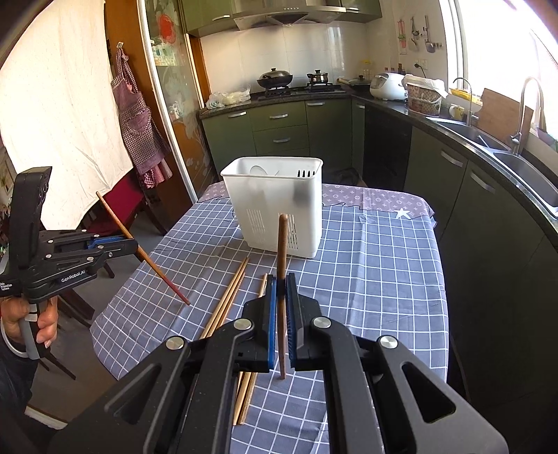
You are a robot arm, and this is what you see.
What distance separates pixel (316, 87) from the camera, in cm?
163.3 centimetres
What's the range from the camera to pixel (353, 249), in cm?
36.2 centimetres
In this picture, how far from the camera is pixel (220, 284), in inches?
13.9 inches
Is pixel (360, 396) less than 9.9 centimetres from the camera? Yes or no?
yes
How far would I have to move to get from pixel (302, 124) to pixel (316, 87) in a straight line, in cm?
44.1 centimetres
